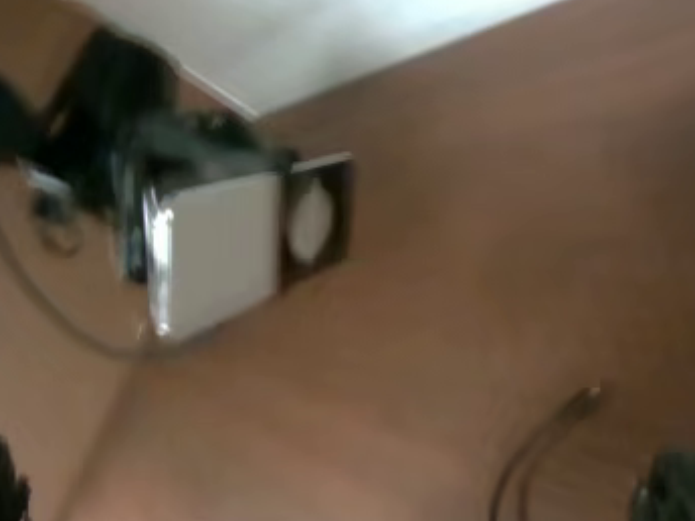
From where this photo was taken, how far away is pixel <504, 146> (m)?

roughly 0.580 meters

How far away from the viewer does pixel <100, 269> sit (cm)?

roughly 101.0 centimeters

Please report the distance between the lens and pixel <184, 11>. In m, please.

roughly 0.929 meters

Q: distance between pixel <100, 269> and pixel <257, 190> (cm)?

roughly 75.0 centimeters

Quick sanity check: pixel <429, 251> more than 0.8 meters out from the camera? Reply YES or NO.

NO

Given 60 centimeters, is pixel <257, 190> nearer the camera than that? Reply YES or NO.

YES

